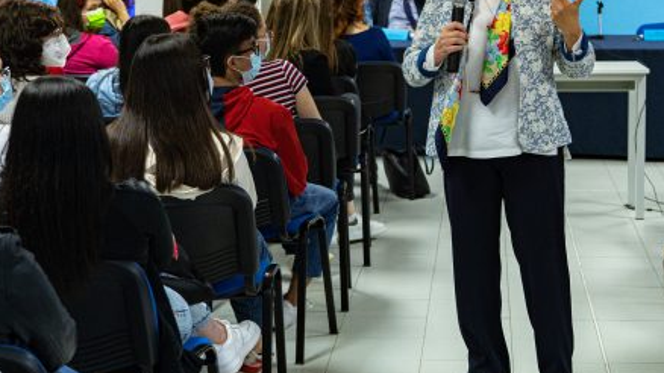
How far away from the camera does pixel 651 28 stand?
879 cm

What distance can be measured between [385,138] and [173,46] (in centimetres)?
499

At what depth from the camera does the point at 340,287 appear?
5495 mm

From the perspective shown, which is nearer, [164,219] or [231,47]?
[164,219]

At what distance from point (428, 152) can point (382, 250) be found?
2.28 metres

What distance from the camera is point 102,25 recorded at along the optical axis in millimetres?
6419

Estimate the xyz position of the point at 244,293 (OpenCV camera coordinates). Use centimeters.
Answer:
(-23, 29, 374)

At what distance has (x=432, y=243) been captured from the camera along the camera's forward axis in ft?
21.1

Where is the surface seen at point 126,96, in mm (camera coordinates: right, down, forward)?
(-539, -238, 3636)

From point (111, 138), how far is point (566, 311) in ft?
4.79

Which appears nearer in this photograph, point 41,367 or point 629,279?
point 41,367

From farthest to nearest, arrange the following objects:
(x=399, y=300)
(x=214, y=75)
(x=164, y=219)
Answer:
(x=399, y=300)
(x=214, y=75)
(x=164, y=219)

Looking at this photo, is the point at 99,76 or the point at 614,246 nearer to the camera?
the point at 99,76

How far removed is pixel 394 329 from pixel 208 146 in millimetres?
1694

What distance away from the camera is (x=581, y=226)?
6.75 metres

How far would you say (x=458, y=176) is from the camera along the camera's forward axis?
402cm

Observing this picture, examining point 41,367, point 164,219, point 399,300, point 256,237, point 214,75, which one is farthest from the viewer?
point 399,300

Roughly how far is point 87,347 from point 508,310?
263 cm

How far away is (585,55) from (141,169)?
51.5 inches

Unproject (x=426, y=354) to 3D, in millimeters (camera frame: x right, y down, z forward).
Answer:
(329, 581, 4748)

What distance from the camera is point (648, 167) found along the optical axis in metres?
8.33

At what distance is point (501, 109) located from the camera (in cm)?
391

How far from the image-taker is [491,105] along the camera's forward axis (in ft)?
12.9
